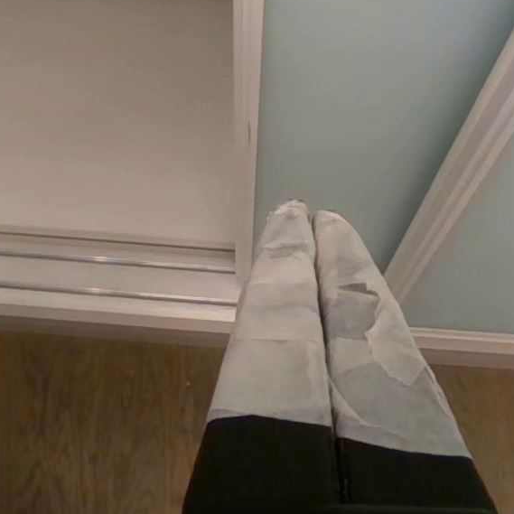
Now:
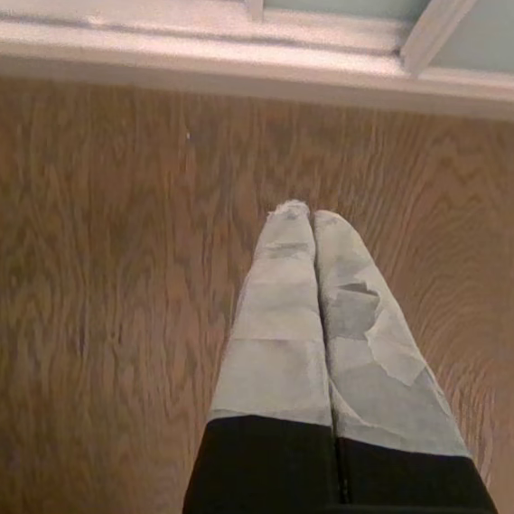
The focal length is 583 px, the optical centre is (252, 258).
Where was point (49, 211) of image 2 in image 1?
[59, 454]
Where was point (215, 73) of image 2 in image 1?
[211, 331]
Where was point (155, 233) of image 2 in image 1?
[154, 474]
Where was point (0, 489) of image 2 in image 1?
out of view
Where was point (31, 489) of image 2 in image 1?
out of view
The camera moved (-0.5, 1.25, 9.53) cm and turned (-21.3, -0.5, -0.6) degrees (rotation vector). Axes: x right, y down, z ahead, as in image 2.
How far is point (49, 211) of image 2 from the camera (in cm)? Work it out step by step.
Same point in image 1: (59, 454)
Lens distortion: small
Corrected for the turn = (59, 454) rotated by (21.3, 0.5, 0.6) degrees = (73, 228)
Disparity in x = 73 - 49 = 24 px
Pixels from centre = 73 - 252 = -179 px
Depth = (focal length * move right - pixels from centre * move ahead) / disparity = (583 * (-0.5) - (-179) * 9.53) / 24 = (-291.5 - (-1705.87)) / 24 = 1414.37 / 24 = 58.9 cm
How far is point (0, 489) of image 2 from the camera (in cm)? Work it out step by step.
Same point in image 1: out of view, so can't triangulate
Depth by eye ~ 56.1 cm
